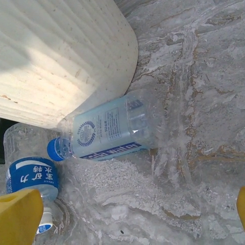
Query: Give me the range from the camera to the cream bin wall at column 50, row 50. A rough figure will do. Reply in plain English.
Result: It's roughly 8 in from the lens.
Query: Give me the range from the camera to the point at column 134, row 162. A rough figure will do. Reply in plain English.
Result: It's roughly 10 in from the lens.
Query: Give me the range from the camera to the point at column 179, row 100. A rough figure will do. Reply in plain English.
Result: It's roughly 9 in from the lens.
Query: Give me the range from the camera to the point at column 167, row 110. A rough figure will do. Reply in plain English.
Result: It's roughly 9 in from the lens.
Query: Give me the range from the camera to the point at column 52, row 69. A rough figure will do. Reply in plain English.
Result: It's roughly 8 in from the lens.
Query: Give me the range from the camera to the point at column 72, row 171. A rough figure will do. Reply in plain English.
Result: It's roughly 12 in from the lens.
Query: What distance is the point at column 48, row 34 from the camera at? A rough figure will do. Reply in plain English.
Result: Somewhere near 7 in.
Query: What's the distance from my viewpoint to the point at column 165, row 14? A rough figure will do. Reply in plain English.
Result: Around 11 in.
